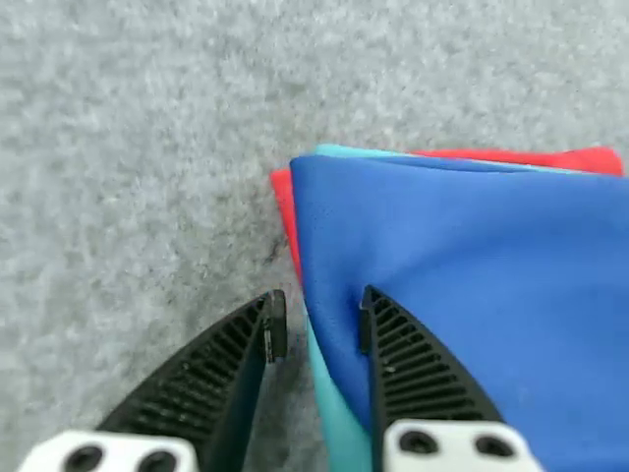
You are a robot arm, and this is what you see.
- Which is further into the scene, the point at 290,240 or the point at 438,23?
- The point at 438,23
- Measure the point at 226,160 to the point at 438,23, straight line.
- 15.0 cm
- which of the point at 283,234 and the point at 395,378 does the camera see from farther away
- The point at 283,234
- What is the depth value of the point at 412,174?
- 17.3 cm
